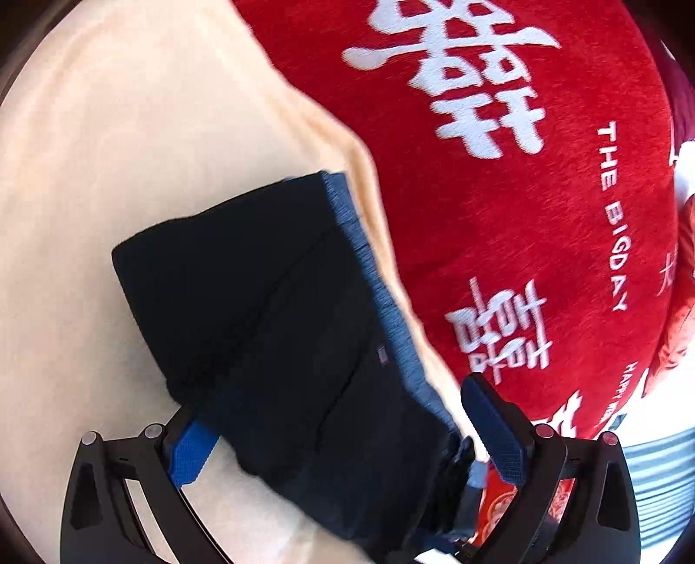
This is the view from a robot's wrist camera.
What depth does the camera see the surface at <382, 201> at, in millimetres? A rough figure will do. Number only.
260
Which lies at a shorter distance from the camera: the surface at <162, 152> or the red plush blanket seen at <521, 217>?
surface at <162, 152>
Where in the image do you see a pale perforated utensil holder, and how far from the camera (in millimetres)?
Not in view.
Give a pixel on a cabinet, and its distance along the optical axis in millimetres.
No cabinet in view.
